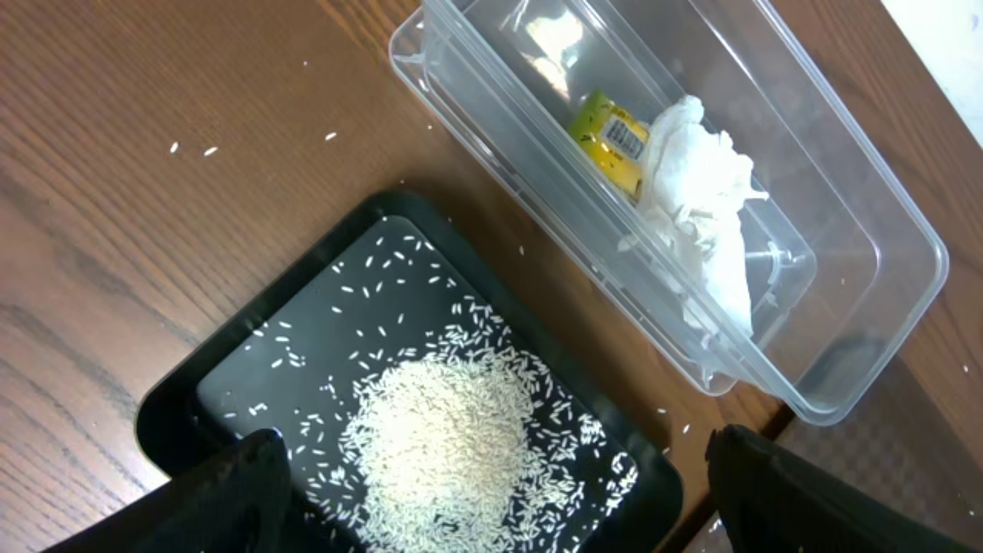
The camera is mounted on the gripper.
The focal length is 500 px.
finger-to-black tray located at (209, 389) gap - 245 mm.
